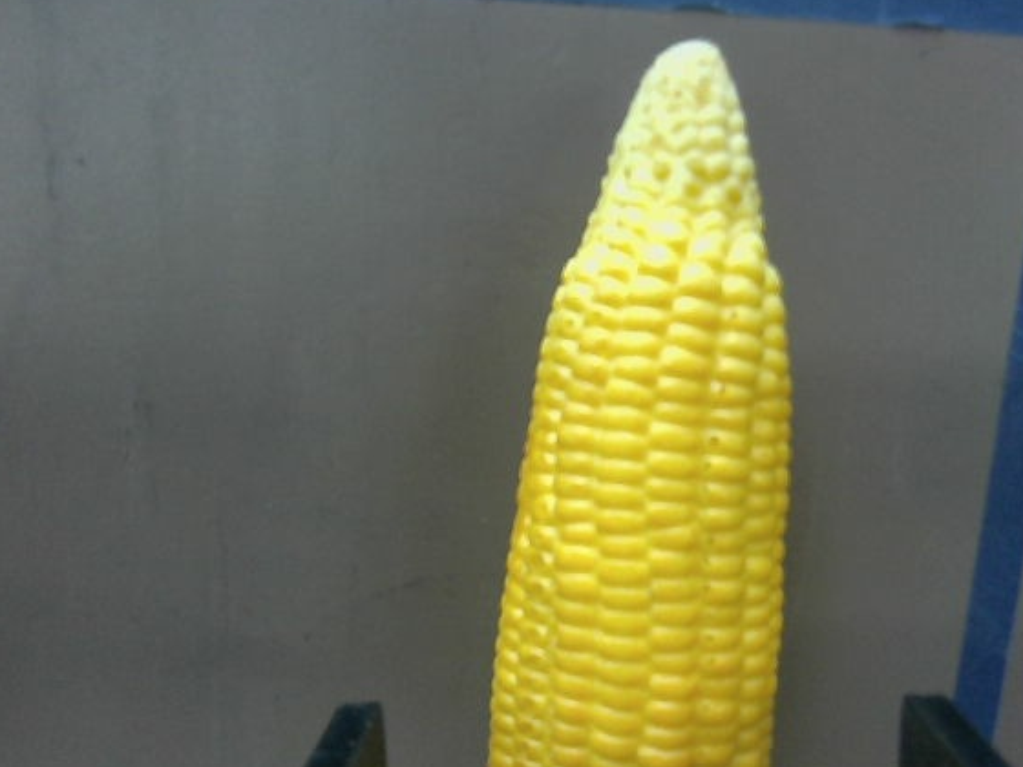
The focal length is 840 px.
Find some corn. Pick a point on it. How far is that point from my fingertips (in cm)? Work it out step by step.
Where the fingertips would meet: pixel (634, 718), depth ≈ 16.0 cm
Corn: pixel (643, 590), depth ≈ 12.7 cm
Forward = object depth − fingertip depth = 12.7 − 16.0 = -3.3 cm
Right of the fingertips ≈ -0.1 cm
Down from the fingertips ≈ -3.1 cm
Total distance = √(forward² + right² + down²) = √((-3.3)² + (-0.1)² + (-3.1)²) = 4.5 cm
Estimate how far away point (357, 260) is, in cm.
16.2
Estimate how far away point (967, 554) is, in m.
0.170
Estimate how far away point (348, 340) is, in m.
0.165
